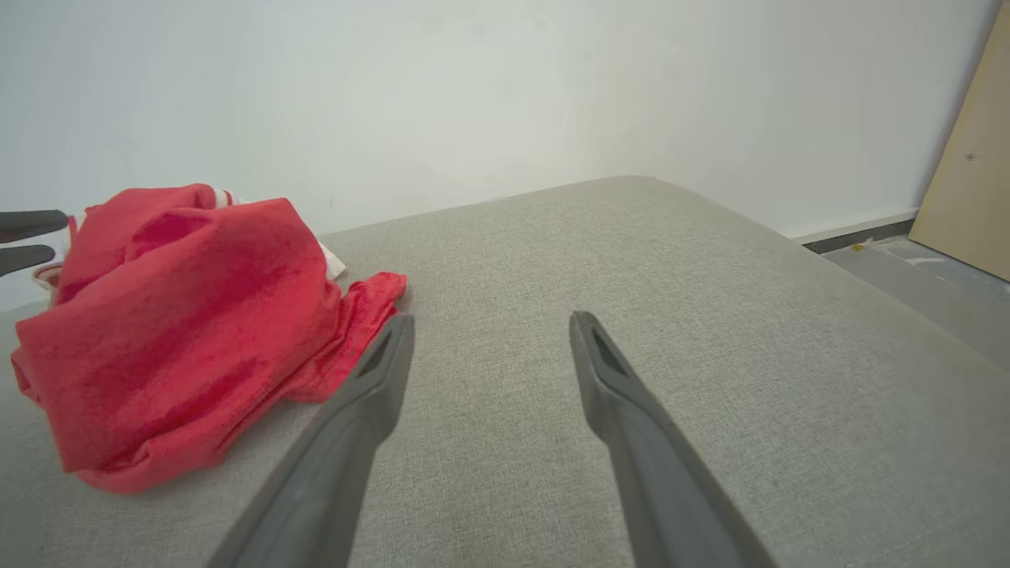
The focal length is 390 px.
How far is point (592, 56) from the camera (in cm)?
59.7
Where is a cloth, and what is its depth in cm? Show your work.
Location: (201, 326)
Endpoints: (96, 486), (281, 200)
Apparent size = √((281 − 96)² + (486 − 200)²) = 341 px
True size ≈ 17.9 cm
Depth = focal length × true size / apparent size = 390 × 17.9 / 341 = 20.5 cm
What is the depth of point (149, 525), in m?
0.189
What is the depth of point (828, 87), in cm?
67.7
